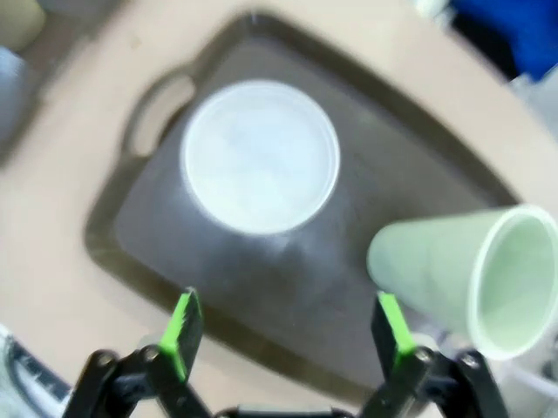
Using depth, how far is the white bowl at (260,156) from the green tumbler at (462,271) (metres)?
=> ~0.173 m
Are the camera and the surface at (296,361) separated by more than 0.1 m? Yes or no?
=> Yes
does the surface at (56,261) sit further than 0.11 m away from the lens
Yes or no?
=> Yes
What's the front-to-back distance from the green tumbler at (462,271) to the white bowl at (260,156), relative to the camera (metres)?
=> ~0.109 m
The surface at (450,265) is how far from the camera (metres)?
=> ~0.155 m
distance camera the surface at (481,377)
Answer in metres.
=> ~0.076 m
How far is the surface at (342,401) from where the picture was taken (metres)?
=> ~0.262 m
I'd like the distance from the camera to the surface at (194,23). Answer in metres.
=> ~0.276 m
